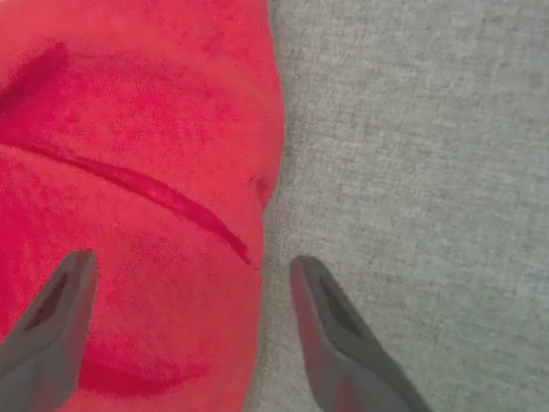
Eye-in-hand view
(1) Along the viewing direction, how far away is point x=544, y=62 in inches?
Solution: 5.0
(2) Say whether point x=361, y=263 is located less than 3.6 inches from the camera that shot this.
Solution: no
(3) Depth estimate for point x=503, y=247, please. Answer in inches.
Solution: 5.0
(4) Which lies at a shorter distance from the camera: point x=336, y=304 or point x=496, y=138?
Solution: point x=336, y=304
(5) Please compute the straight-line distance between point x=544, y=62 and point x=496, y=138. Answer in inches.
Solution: 0.8
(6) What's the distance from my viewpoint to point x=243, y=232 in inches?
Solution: 4.8
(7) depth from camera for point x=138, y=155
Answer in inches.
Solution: 4.6
